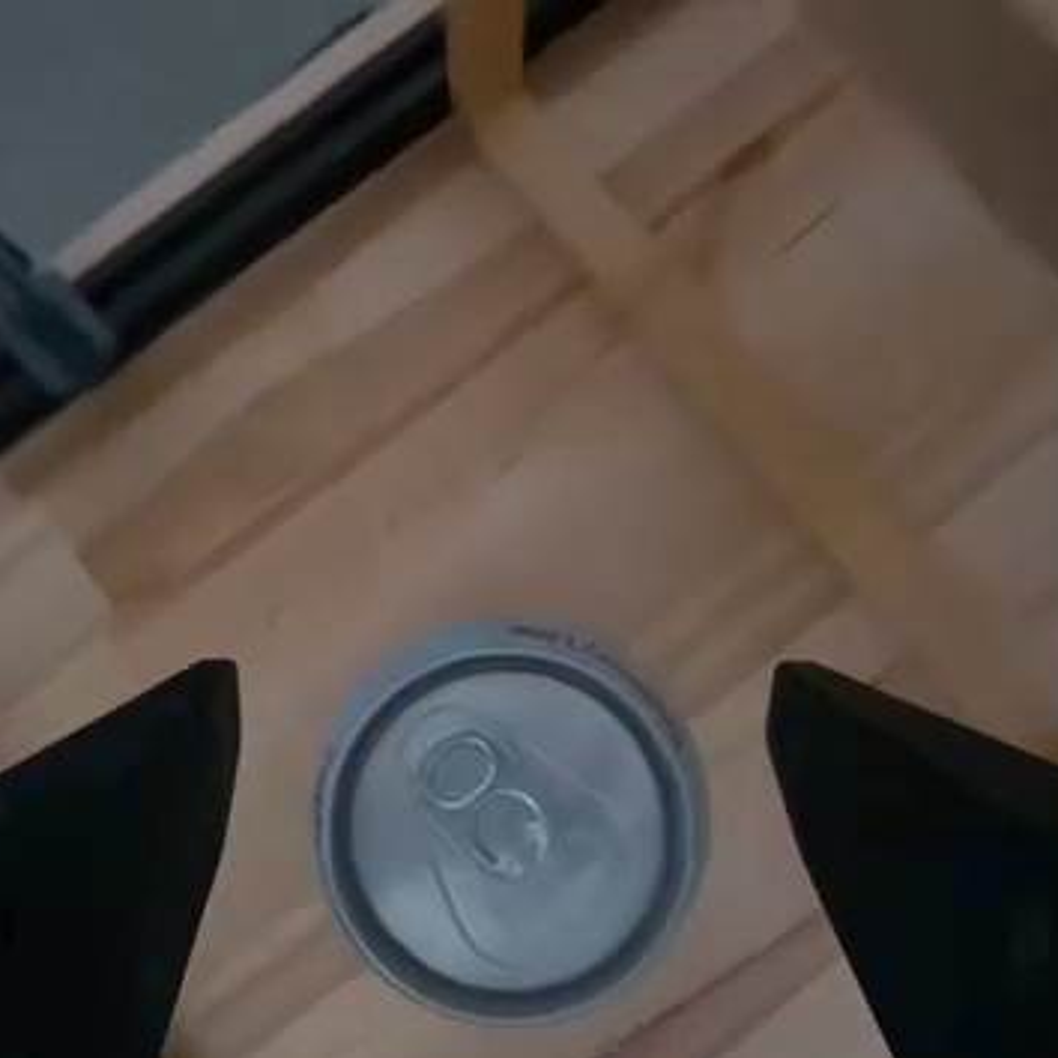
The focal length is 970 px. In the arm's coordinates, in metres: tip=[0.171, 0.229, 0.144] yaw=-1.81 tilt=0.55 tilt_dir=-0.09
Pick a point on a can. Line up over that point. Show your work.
Can: pixel (509, 790)
Going straight down, the gripper lands at: (524, 720)
Gap right in the image: about -0.003 m
Gap up in the image: about -0.009 m
Image right, in the arm's axes = (cos(yaw), sin(yaw)) = (cos(-1.81), sin(-1.81)) = (-0.237, -0.972)
Image up, in the arm's axes = (-sin(yaw), cos(yaw)) = (0.972, -0.237)
Move = gap right * image right + gap up * image up = -0.003 * (-0.237, -0.972) + (-0.009) * (0.972, -0.237) = (-0.008, 0.005) m
Goal = tip + move = (0.171, 0.229) + (-0.008, 0.005) = (0.163, 0.234) m
Length of the move = sqrt((-0.008)^2 + 0.005^2) = 0.009 m
Lined up to begin with (within 0.02 m)? 0.009 < 0.02, so yes
